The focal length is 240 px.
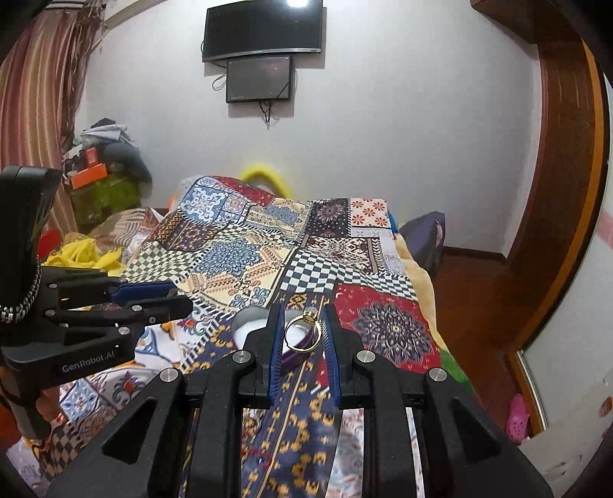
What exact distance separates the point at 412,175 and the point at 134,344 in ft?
5.230

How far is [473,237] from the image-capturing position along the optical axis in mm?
1510

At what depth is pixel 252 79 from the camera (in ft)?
3.519

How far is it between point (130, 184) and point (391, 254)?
179.7 centimetres

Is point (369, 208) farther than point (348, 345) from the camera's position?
Yes

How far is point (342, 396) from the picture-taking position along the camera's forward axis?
0.065 metres

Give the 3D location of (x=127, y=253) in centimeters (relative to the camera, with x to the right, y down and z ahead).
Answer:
(-57.7, -0.1, 64.3)

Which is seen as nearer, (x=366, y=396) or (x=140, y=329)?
(x=366, y=396)

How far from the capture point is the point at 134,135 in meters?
1.321

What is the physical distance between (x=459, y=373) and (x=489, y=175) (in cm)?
170.7

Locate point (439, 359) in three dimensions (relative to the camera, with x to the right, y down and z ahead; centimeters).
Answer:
(18.1, 13.7, 24.3)

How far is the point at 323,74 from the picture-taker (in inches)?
42.72

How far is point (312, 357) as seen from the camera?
0.861ft

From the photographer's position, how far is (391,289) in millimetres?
422

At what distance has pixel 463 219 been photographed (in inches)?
57.05

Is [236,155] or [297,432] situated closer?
[297,432]

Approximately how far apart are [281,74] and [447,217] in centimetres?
144.4

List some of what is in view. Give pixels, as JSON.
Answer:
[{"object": "gold ring", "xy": [302, 331]}]
